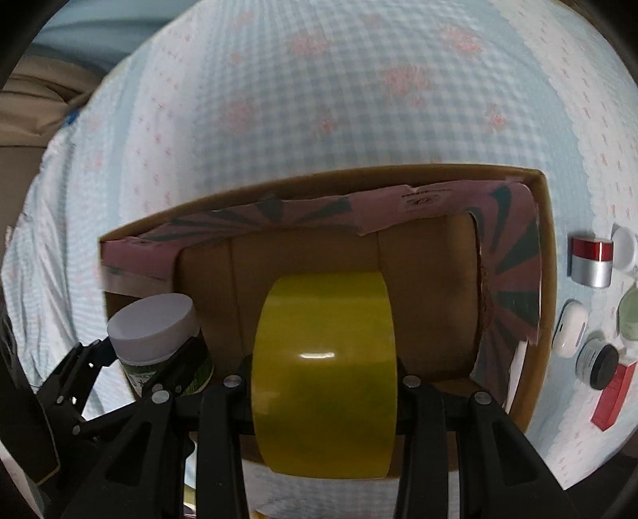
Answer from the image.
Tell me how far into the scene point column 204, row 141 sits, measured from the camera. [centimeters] 21.1 cm
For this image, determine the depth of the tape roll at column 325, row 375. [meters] 0.070 m
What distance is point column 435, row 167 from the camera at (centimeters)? 8.9 cm
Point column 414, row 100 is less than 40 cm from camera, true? Yes
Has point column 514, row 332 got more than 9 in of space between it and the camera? No
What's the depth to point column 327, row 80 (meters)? 0.173 m
